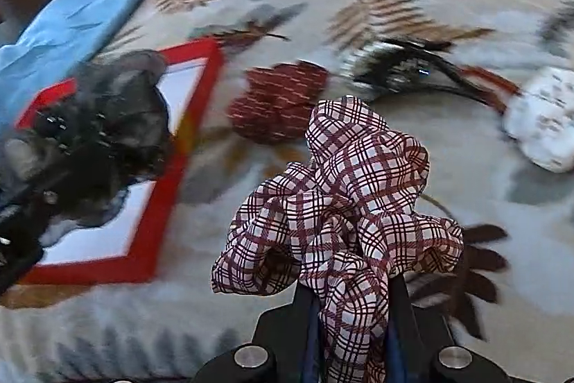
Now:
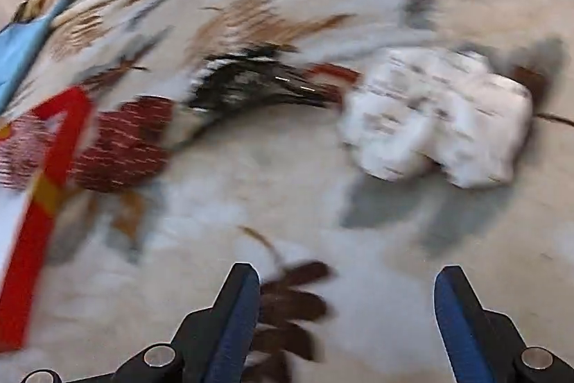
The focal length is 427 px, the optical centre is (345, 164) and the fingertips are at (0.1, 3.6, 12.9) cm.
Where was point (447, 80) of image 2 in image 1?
out of view
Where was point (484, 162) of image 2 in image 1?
out of view
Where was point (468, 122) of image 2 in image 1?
out of view
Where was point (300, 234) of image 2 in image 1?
[473, 203]
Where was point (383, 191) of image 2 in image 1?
[541, 179]
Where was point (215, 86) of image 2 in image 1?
[384, 67]
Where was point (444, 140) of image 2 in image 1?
out of view
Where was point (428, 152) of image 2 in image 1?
out of view
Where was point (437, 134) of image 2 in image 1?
out of view
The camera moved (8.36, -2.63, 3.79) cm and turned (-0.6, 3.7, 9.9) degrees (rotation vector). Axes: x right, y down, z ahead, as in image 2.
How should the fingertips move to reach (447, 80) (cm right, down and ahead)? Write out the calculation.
Match in image 1: out of view, so can't triangulate
Depth ≈ 21.0 cm
Right of the camera ≈ 5.2 cm
Down from the camera ≈ -4.3 cm
Offset = (right, down, depth) - fingertips = (5.2, -4.3, 21.0) - (0.1, 3.6, 12.9) = (5.1, -7.9, 8.1) cm
Between the fingers? no
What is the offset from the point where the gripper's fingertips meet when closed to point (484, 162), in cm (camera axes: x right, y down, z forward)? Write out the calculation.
Match in image 1: out of view, so can't triangulate
Depth ≈ 18.4 cm
Right of the camera ≈ 6.2 cm
Down from the camera ≈ -0.1 cm
Offset = (right, down, depth) - fingertips = (6.2, -0.1, 18.4) - (0.1, 3.6, 12.9) = (6.1, -3.7, 5.5) cm
Between the fingers? no
